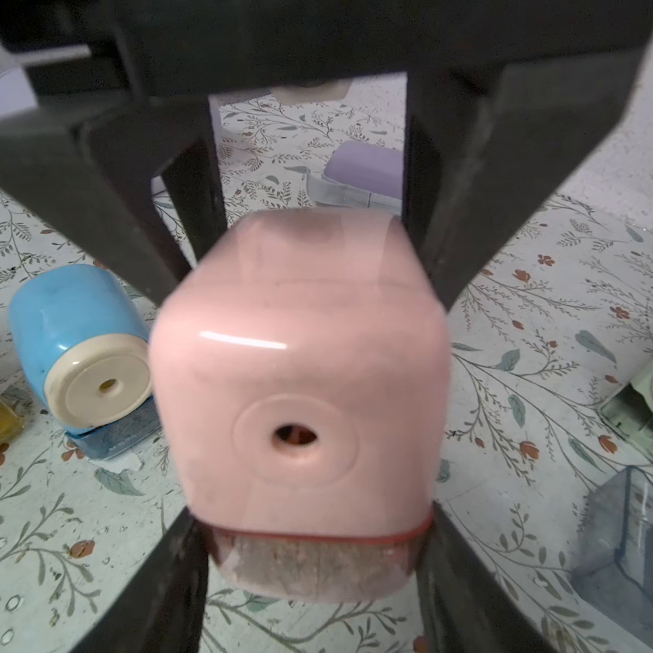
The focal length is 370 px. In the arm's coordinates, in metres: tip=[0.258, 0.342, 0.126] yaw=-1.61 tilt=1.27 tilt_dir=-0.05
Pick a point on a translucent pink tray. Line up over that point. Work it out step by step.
Translucent pink tray: pixel (310, 566)
Where the gripper would land: (314, 528)
Error right in the picture ≈ -0.001 m
Error up in the picture ≈ -0.010 m
Picture right, in the arm's axes = (cos(yaw), sin(yaw)) = (cos(-1.61), sin(-1.61)) = (-0.039, -0.999)
Picture up, in the arm's axes = (-sin(yaw), cos(yaw)) = (0.999, -0.039)
Move = error right × picture right + error up × picture up = -0.001 × (-0.039, -0.999) + (-0.010) × (0.999, -0.039) = (-0.010, 0.001) m
Target = tip + move = (0.258, 0.342) + (-0.010, 0.001) = (0.248, 0.343) m
Length of the move = √((-0.010)² + 0.001²) = 0.010 m
Lined up before moving (within 0.02 m)? 0.010 < 0.02, so yes
